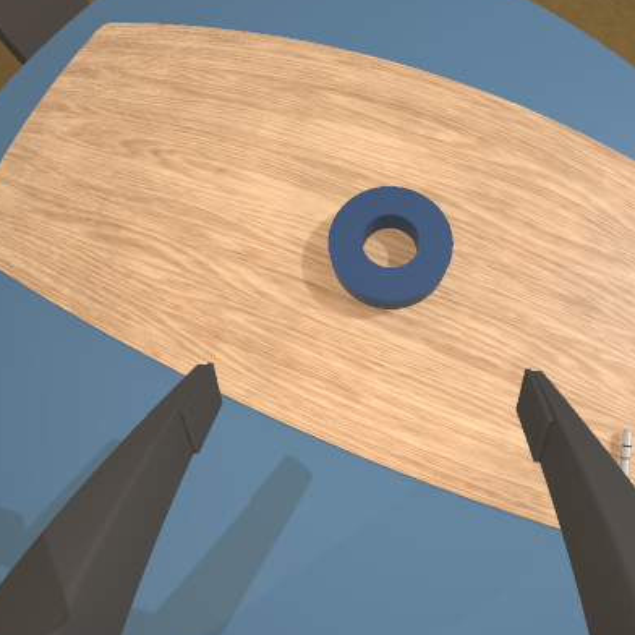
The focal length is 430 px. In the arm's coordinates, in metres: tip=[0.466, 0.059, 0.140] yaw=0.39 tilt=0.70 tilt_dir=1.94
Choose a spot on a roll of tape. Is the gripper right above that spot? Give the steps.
Roll of tape: pixel (389, 216)
Where the gripper would land, going straight down: (370, 398)
Offset right in the image ≈ 0.008 m
Offset up in the image ≈ 0.102 m
Image right, in the arm's axes = (cos(yaw), sin(yaw)) = (cos(0.39), sin(0.39)) = (0.925, 0.380)
Image up, in the arm's axes = (-sin(yaw), cos(yaw)) = (-0.380, 0.925)
Move = offset right · image right + offset up · image up = 0.008 · (0.925, 0.380) + 0.102 · (-0.380, 0.925) = (-0.031, 0.097) m
Goal = tip + move = (0.466, 0.059) + (-0.031, 0.097) = (0.435, 0.156) m
Length of the move = √((-0.031)² + 0.097²) = 0.102 m
Lined up (within 0.02 m)? 0.102 ≥ 0.02, so no
